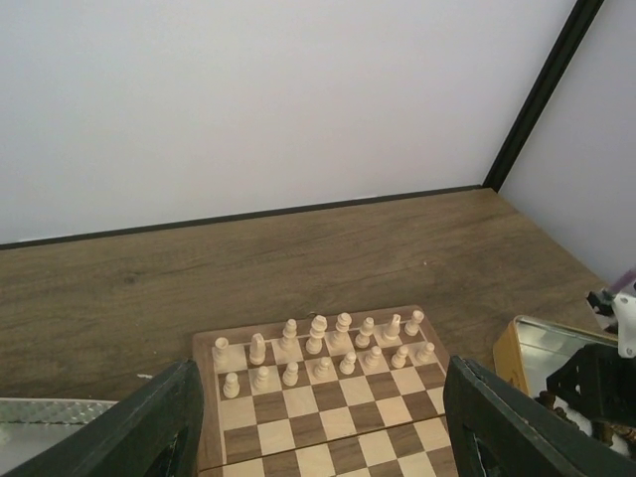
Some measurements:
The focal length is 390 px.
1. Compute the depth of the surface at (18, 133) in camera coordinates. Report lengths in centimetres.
Approximately 45.5 cm.
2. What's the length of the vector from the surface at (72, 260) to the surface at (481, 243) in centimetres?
Approximately 64.1 cm.
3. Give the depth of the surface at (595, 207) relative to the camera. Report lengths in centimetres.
Approximately 71.3 cm.
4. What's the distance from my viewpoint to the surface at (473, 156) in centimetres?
Approximately 83.3 cm.
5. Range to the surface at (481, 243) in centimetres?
Approximately 69.1 cm.
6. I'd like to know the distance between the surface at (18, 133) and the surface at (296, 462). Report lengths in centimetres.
Approximately 48.0 cm.
